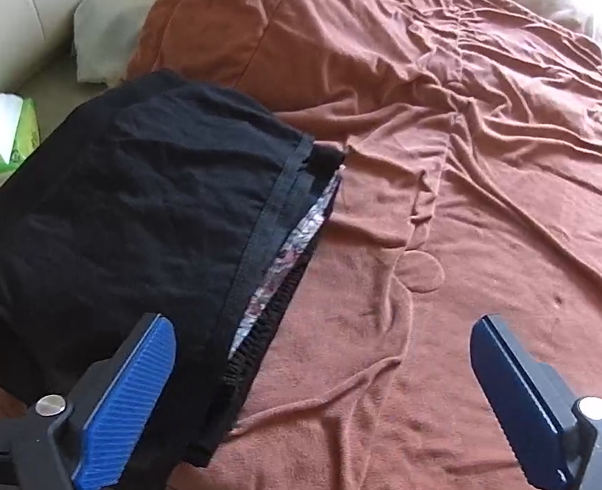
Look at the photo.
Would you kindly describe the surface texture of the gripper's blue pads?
The blue pads have a ridged texture of fine parallel lines.
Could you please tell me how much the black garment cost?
Sorry, the photo can't show that.
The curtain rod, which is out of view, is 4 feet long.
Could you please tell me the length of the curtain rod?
The curtain rod is 4 feet long.
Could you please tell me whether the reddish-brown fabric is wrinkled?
Yes, the reddish-brown fabric has many wrinkles.
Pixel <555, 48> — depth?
742 mm from the camera.
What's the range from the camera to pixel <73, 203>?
Roughly 260 mm from the viewpoint.
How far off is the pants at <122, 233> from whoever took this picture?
Its depth is about 241 mm.
